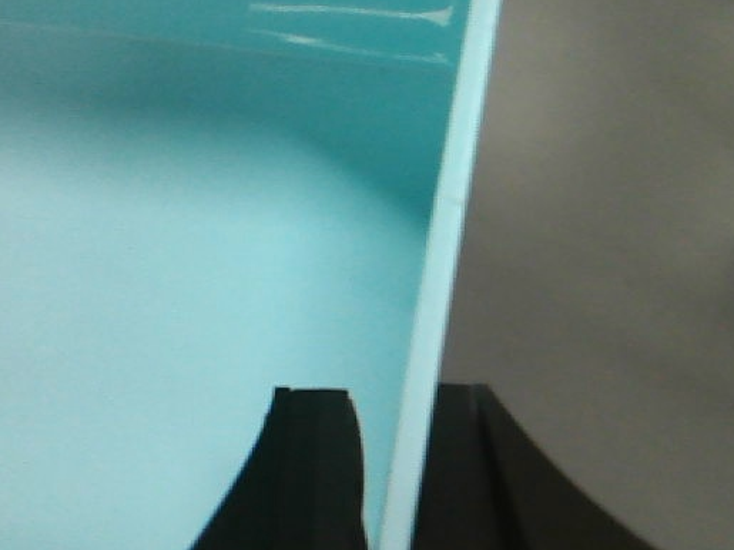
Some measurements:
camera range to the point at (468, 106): 116 mm.
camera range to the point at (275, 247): 199 mm.
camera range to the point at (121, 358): 199 mm.
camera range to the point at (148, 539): 206 mm.
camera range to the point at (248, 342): 199 mm.
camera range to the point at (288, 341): 200 mm.
